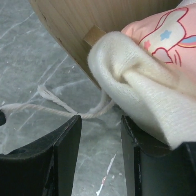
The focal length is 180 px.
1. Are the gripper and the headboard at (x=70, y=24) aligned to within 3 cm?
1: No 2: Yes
1: No
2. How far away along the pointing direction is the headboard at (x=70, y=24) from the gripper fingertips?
1.9 cm
